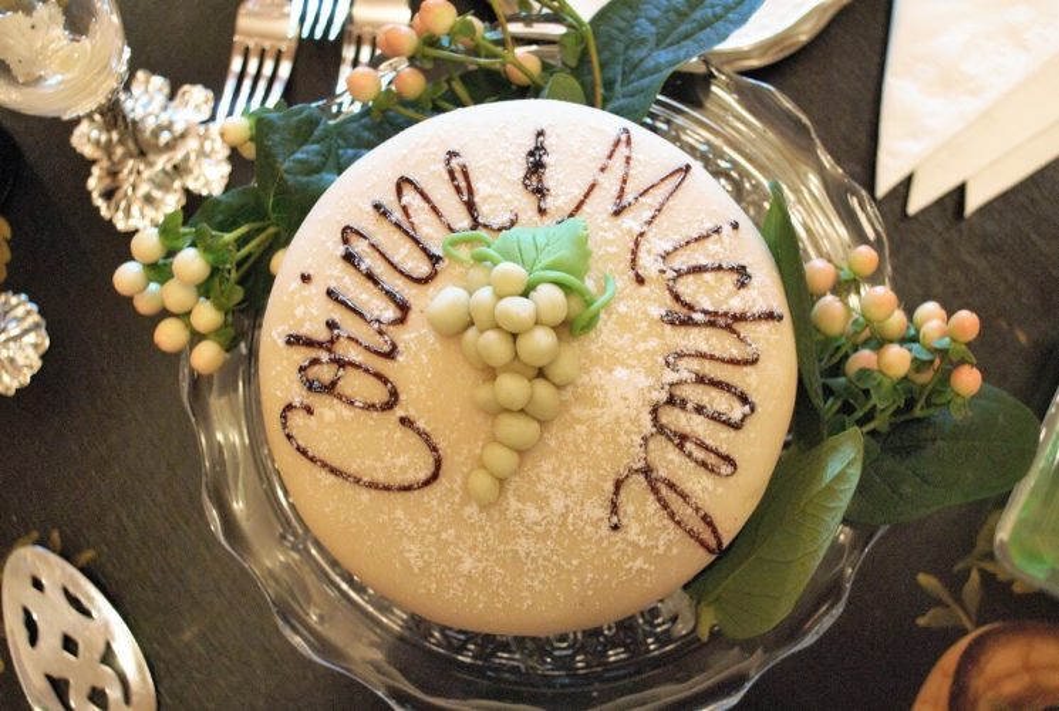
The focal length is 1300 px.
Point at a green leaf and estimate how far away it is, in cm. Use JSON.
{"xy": [798, 316], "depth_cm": 53.5}
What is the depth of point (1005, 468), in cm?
56.4
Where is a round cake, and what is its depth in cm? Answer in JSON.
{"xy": [609, 420], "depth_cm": 50.9}
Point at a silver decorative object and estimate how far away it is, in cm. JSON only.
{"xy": [152, 151], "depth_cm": 66.3}
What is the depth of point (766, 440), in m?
0.524
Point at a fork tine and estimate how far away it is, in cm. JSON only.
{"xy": [230, 80], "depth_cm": 67.0}
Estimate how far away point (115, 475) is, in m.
0.648
